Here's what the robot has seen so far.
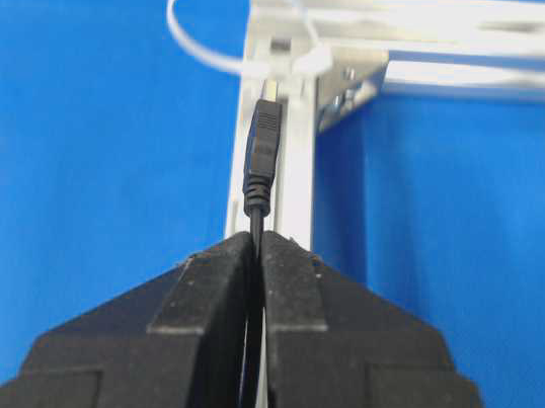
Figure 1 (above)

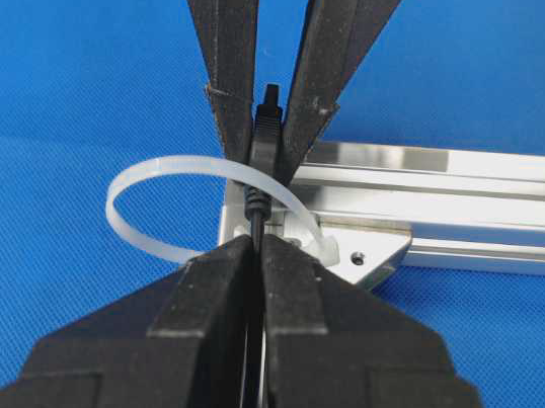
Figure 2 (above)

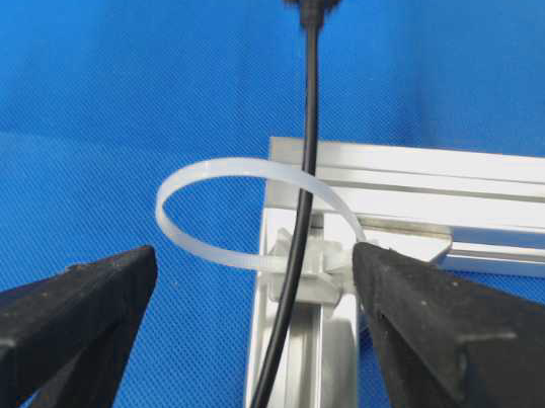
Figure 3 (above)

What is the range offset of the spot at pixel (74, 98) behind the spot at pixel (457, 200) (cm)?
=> Depth difference is 6.3 centimeters.
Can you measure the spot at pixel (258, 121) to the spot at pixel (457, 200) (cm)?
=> 9.1 centimeters or so.
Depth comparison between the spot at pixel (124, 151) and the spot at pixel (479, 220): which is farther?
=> The spot at pixel (124, 151) is the more distant one.
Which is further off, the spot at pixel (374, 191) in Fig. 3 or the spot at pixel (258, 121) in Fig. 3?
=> The spot at pixel (258, 121) in Fig. 3 is farther.
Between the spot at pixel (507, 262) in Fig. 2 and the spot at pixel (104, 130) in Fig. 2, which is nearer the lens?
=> The spot at pixel (507, 262) in Fig. 2.
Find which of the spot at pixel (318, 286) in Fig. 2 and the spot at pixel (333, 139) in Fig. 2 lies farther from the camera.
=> The spot at pixel (333, 139) in Fig. 2, it's more distant.
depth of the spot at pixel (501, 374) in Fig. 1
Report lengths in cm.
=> Estimated at 22.3 centimeters.
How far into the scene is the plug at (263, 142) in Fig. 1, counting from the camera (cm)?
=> Roughly 17.1 centimeters from the viewpoint.
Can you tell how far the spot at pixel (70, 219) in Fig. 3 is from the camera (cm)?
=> 23.0 centimeters.
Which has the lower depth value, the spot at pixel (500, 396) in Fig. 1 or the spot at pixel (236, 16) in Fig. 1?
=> The spot at pixel (500, 396) in Fig. 1 is closer to the camera.
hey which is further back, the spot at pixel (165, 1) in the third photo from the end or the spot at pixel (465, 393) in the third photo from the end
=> The spot at pixel (165, 1) in the third photo from the end is deeper.
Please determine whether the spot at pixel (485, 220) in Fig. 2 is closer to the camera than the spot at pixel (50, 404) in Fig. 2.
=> Nope.
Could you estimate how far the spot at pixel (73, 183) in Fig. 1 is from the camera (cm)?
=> It's 26.2 centimeters away.
